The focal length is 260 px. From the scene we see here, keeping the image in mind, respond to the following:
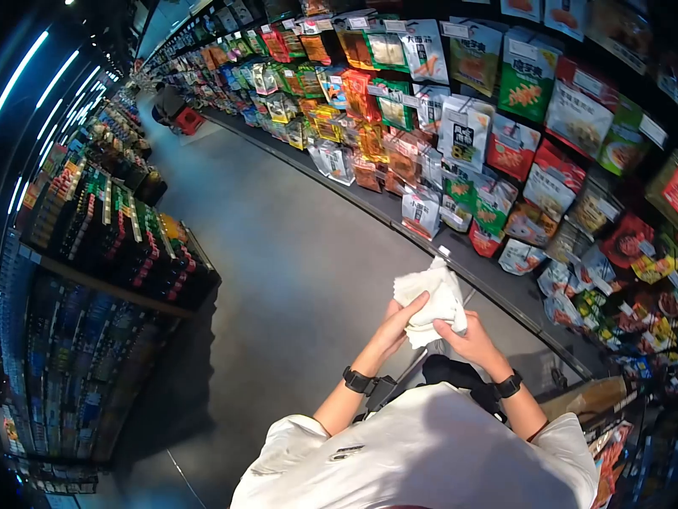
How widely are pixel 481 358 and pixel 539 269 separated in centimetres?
116.4

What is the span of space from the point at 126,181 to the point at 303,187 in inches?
101.41

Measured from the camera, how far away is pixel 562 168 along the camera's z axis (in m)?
0.51

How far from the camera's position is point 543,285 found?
1.08 m

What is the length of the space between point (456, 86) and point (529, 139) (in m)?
0.34

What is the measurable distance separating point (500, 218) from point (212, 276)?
2090mm

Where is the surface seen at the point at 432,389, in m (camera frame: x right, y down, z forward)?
(0.179, 0.261, 0.433)

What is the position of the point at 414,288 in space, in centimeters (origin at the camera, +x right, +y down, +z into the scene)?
(13.7, 6.1, 45.9)

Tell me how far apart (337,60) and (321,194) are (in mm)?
1105

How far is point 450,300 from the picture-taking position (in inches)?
15.16

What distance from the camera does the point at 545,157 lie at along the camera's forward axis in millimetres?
555

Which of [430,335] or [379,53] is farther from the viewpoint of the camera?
[379,53]

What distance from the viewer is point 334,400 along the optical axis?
418 mm

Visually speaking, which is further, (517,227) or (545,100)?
(517,227)

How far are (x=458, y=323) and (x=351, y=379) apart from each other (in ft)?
0.69

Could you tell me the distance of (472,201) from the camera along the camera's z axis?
43.11 inches

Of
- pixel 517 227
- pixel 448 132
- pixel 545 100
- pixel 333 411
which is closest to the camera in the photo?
pixel 333 411

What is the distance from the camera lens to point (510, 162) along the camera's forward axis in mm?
743

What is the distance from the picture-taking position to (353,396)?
42.0 cm

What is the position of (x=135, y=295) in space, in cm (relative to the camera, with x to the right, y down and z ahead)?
(-164.5, 31.7, 161.3)

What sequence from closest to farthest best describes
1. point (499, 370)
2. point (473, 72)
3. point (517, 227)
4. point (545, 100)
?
point (499, 370), point (545, 100), point (473, 72), point (517, 227)

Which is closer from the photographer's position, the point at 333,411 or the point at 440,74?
the point at 333,411

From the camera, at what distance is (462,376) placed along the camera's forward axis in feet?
1.80
